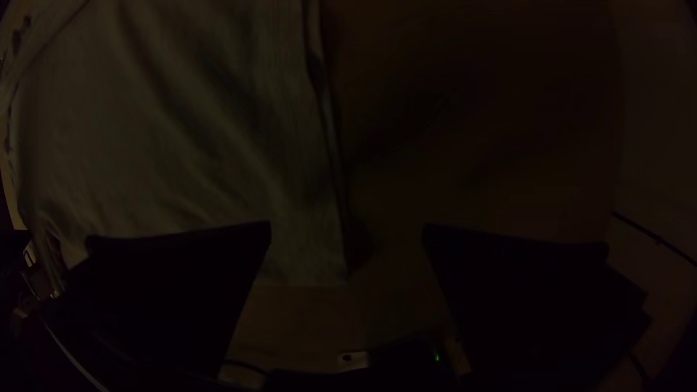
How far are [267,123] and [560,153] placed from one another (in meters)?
0.20

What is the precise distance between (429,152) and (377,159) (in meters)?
0.03

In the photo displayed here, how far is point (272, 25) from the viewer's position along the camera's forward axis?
0.354 ft

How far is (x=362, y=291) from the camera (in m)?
0.15

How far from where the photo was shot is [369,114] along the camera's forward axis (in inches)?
4.83

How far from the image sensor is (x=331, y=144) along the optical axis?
4.90 inches

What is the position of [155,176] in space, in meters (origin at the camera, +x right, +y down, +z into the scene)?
(-0.121, 0.007, 0.124)

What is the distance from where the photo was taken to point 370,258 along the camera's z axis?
0.466 feet

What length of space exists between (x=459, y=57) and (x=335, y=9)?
0.07 meters

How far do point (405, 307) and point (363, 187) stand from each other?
98 mm

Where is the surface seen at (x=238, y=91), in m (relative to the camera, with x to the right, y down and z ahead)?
(-0.056, -0.038, 0.115)

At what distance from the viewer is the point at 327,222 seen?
134mm

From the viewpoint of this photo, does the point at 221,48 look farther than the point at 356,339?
No

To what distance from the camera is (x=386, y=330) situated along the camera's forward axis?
16.0 cm

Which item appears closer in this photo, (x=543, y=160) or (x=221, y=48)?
(x=221, y=48)

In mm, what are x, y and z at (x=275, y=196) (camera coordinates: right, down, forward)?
(-38, 16, 130)

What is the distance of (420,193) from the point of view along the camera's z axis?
0.439 feet

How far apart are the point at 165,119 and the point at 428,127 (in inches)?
5.84

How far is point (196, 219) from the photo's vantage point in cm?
13.2

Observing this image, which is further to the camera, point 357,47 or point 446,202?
point 446,202

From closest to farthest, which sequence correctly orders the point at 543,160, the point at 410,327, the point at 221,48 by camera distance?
the point at 221,48, the point at 543,160, the point at 410,327

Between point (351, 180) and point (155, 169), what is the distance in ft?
0.40

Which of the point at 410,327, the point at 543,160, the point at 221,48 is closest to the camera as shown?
the point at 221,48
